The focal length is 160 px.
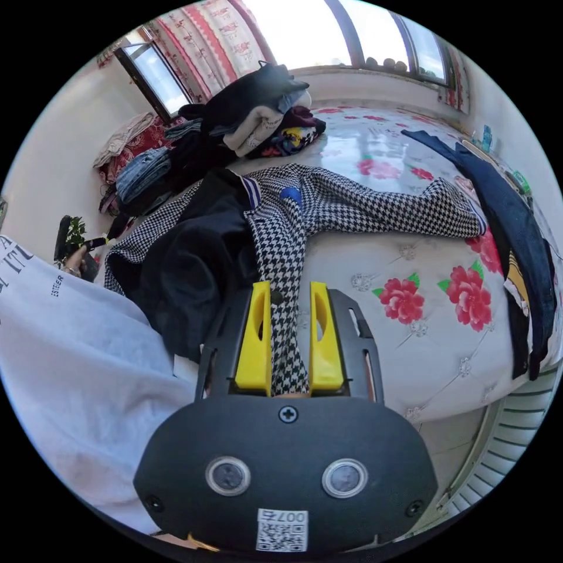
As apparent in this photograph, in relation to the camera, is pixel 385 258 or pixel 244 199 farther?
pixel 244 199

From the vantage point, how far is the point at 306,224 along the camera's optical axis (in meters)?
0.26

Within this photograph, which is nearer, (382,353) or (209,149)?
(382,353)

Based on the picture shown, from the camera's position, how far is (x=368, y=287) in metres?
0.23

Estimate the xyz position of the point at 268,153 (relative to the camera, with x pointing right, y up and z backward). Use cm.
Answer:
(-4.5, 46.1, -45.5)

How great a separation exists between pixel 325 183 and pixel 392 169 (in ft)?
0.77

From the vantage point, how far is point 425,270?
0.21 m

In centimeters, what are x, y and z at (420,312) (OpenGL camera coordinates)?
(20.3, -3.7, -18.8)

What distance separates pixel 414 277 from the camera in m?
0.21

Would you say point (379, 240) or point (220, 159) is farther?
point (220, 159)

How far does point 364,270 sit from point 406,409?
0.21 meters

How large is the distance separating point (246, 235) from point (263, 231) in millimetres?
31

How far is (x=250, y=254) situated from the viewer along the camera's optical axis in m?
0.24

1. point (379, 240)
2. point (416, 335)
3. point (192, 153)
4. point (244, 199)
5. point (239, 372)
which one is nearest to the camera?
point (239, 372)

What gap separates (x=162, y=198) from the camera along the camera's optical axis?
23.73 inches

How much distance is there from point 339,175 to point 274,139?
297 mm

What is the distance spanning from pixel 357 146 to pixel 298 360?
2.073 ft

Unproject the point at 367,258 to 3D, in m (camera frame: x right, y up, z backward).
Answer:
(0.140, 0.047, -0.244)

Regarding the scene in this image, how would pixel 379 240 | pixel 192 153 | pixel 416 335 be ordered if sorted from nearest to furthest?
pixel 416 335
pixel 379 240
pixel 192 153

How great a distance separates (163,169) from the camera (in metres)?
0.50

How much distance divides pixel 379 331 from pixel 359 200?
0.700ft

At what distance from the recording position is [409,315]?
7.58 inches

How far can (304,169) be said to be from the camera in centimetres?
34.8
